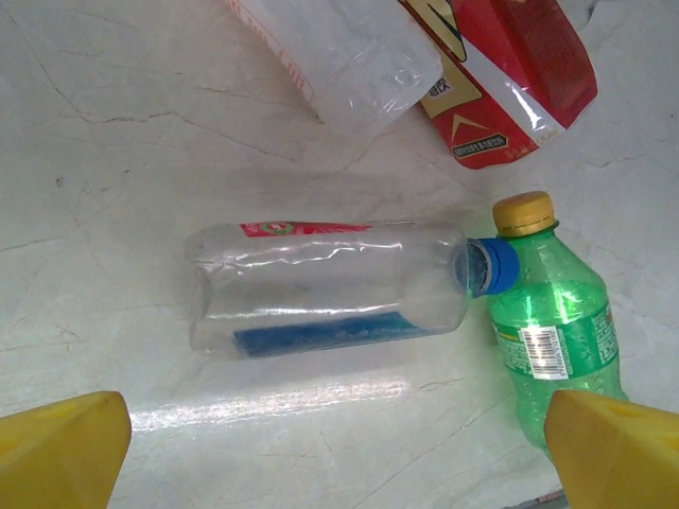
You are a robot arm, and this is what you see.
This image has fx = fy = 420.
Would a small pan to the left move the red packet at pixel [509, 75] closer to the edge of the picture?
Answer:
Yes.
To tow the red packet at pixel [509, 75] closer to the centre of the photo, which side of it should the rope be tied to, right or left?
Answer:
Left.
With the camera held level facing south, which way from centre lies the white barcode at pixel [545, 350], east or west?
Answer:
West.
